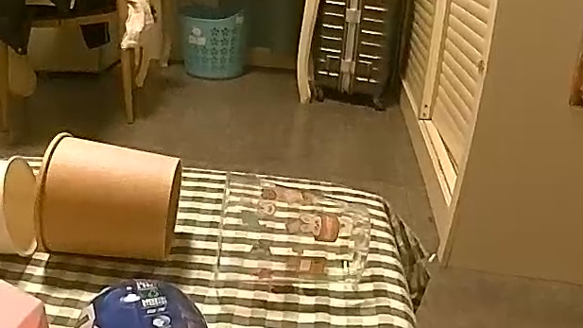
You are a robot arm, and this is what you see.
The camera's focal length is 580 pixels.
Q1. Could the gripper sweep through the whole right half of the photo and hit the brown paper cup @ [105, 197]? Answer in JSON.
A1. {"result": "no"}

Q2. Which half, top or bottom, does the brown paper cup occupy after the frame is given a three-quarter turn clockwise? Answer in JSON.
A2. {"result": "bottom"}

